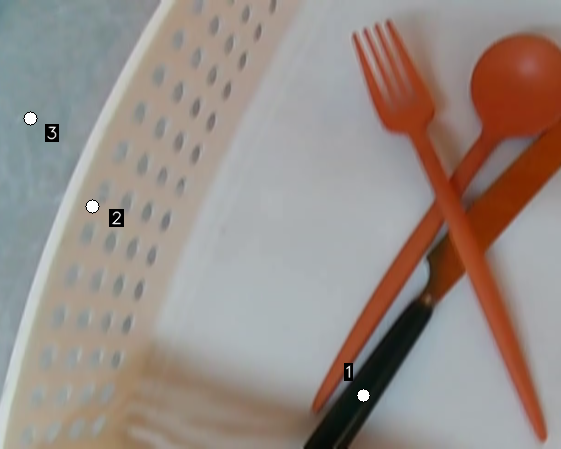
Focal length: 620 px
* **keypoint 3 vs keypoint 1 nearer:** keypoint 1
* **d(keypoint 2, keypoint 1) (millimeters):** 124
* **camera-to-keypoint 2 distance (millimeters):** 204
